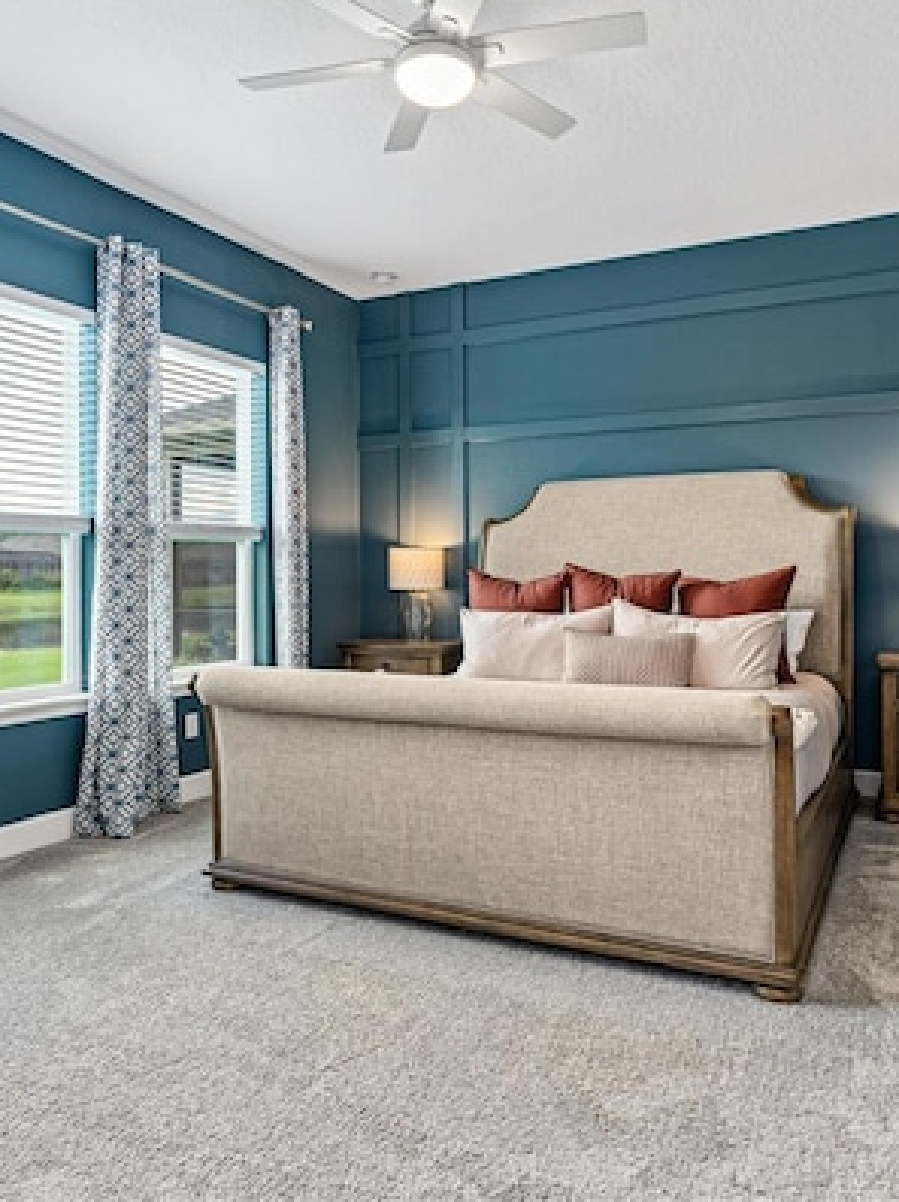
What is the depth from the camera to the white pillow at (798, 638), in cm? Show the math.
Edge pixels: (799, 607), (796, 671)
True size across the line of sight ≈ 29.7 cm
Size in pixels = sqrt((799 - 796)^2 + (671 - 607)^2) = 64 px
Focal length ≈ 920 px
Distance from the camera = focal length * true size / size in pixels = 920 * 29.7 / 64 = 426.9 cm
